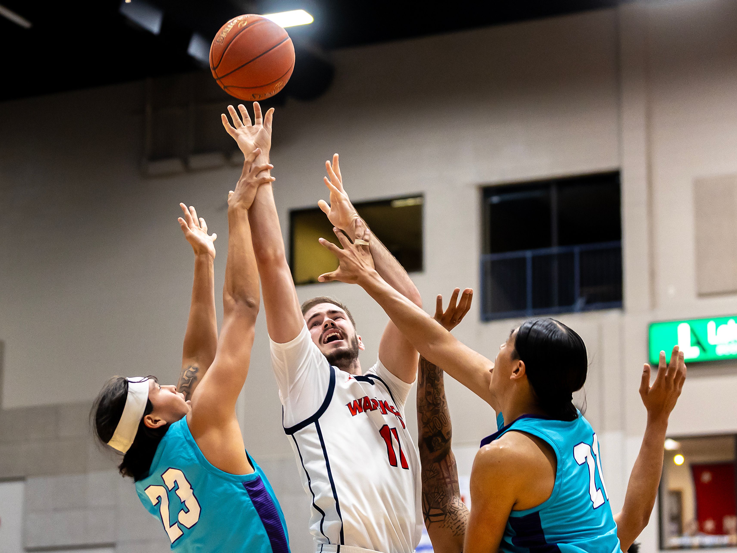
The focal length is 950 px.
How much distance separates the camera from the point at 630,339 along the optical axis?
551 inches

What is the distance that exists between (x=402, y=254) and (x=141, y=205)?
4929mm

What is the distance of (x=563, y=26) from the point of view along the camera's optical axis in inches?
606

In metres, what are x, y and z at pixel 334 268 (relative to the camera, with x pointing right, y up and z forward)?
(-0.58, 0.14, 16.08)

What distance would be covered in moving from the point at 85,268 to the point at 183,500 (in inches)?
550

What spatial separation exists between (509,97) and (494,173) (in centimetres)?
132

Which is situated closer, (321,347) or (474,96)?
(321,347)

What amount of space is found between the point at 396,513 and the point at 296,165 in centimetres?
1292

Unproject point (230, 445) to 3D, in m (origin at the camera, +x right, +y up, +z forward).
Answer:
(-0.56, -0.69, 3.86)

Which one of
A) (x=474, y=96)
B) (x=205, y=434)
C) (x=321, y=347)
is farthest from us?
(x=474, y=96)

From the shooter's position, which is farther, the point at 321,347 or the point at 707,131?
the point at 707,131

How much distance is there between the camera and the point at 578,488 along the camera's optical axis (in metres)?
3.12

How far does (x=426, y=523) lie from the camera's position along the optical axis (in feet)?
14.4

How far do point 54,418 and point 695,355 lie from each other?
10501 mm

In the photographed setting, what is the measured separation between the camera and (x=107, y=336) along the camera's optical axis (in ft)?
54.5

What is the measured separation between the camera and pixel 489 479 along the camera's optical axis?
3047 mm

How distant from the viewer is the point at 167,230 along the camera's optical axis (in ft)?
55.2

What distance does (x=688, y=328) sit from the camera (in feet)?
44.8

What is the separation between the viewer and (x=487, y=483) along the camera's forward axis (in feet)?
10.0

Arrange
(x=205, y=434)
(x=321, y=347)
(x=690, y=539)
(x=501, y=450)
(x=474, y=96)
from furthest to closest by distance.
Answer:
(x=474, y=96) > (x=690, y=539) > (x=321, y=347) > (x=205, y=434) > (x=501, y=450)

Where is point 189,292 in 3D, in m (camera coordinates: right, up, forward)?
(-3.08, -0.27, 16.36)

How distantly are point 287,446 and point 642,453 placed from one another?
38.1ft

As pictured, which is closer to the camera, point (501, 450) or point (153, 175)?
point (501, 450)
